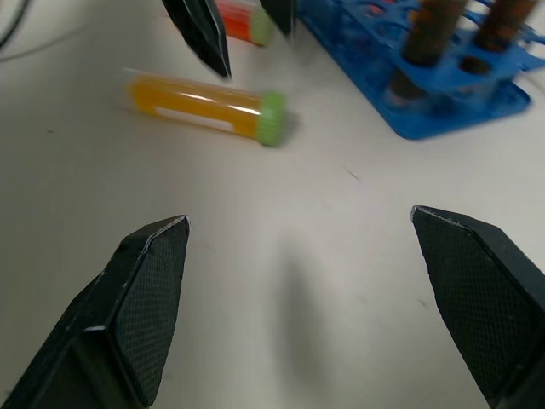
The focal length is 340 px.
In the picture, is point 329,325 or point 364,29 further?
point 364,29

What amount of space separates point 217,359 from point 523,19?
0.27 meters

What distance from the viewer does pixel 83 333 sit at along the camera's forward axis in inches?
2.16

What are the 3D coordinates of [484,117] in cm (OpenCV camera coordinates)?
(16.2, -6.5, 24.8)

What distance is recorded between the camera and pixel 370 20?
24.2 cm

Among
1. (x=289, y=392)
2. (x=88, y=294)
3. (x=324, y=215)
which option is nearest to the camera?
(x=88, y=294)

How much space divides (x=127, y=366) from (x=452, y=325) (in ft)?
0.24

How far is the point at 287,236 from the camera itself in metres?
0.18

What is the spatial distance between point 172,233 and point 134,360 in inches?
1.29

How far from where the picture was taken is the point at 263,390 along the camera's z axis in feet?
0.45

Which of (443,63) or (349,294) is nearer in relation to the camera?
(349,294)

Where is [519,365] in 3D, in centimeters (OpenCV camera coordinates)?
(4.4, 2.8, 5.9)

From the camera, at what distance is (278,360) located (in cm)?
14.3

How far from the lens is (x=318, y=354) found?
14.5 cm

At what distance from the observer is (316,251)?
17.6cm

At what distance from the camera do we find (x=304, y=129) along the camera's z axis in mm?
234

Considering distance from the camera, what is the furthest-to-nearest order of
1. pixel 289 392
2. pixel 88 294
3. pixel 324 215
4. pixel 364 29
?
pixel 364 29 > pixel 324 215 > pixel 289 392 > pixel 88 294

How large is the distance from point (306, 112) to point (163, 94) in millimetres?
100

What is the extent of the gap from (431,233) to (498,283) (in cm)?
2.8

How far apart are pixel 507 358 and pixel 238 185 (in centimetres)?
15.7

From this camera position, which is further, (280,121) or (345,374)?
(280,121)

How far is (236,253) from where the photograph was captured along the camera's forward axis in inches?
6.83

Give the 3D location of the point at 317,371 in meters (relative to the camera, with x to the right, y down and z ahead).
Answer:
(0.021, 0.070, 0.141)
